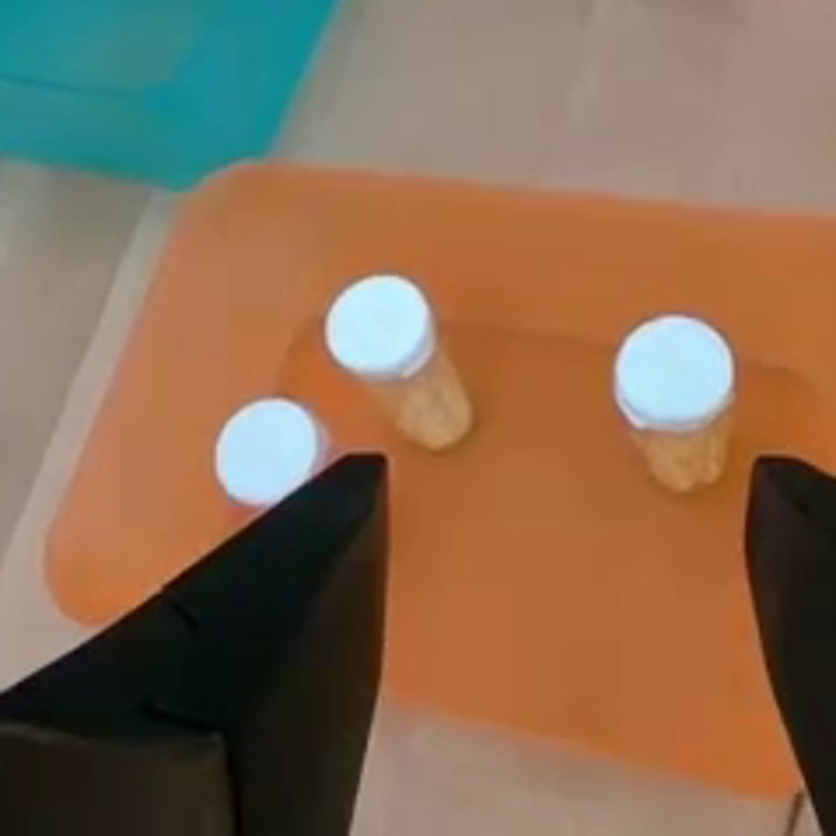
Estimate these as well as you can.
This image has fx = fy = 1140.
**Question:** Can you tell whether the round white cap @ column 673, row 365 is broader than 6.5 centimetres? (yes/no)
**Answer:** no

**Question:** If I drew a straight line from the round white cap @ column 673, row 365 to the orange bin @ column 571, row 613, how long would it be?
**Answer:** approx. 8.5 centimetres

